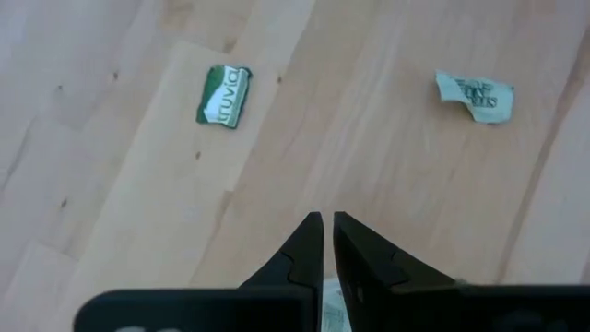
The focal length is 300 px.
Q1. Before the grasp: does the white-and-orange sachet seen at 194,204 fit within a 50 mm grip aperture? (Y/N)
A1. not visible

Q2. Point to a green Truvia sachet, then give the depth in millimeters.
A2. 224,95, 218 mm

